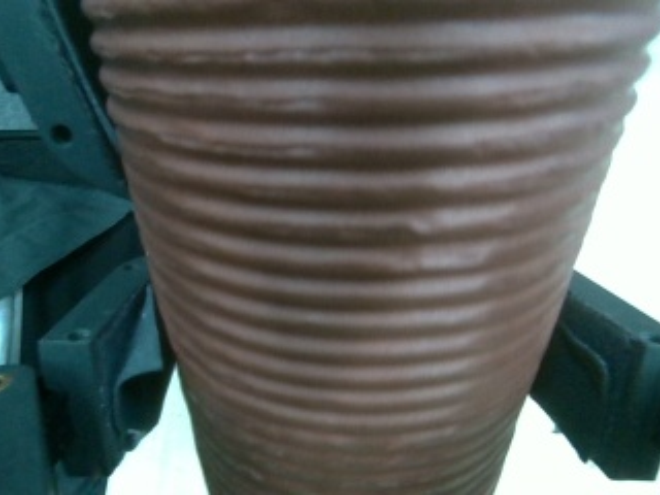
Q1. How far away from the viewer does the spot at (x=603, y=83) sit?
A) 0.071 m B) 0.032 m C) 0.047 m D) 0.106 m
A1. C)

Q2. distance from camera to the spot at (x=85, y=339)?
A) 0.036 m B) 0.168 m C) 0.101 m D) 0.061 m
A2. D)

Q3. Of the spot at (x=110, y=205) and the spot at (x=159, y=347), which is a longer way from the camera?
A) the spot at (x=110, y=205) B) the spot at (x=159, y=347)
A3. A)

